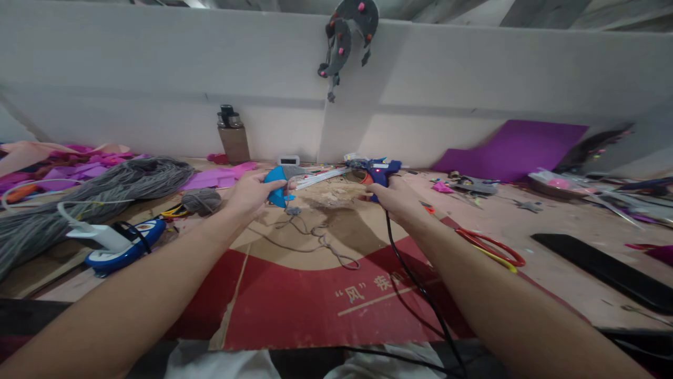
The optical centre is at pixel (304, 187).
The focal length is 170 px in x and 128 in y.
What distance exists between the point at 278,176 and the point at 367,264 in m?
0.251

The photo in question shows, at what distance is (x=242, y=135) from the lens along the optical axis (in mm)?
562

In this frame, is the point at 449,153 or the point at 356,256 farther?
the point at 449,153

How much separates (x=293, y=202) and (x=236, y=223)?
188mm

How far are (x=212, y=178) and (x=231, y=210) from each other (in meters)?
0.317

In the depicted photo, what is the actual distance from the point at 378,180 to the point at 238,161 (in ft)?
1.713

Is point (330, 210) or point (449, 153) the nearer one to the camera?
point (330, 210)

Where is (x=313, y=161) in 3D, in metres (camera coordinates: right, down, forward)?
(0.038, -0.144, 0.690)

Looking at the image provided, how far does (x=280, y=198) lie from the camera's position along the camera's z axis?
316 mm

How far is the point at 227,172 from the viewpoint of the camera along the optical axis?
514mm

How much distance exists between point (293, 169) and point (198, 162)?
490 mm

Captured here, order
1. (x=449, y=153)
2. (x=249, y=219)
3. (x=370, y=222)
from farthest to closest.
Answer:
1. (x=449, y=153)
2. (x=370, y=222)
3. (x=249, y=219)

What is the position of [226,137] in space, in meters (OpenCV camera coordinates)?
(-0.259, -0.222, 0.557)

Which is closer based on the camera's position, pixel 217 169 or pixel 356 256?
pixel 356 256

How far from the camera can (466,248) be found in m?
0.206

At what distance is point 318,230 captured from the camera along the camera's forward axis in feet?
1.079

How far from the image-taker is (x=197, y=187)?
46.8cm

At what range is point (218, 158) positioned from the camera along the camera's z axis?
25.08 inches

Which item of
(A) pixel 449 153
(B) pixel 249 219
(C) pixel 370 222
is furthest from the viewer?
(A) pixel 449 153

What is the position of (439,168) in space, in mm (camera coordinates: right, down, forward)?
(553, -101, 679)

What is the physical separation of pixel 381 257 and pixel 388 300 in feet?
0.247

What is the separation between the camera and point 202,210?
1.133 ft

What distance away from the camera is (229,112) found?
49.7cm
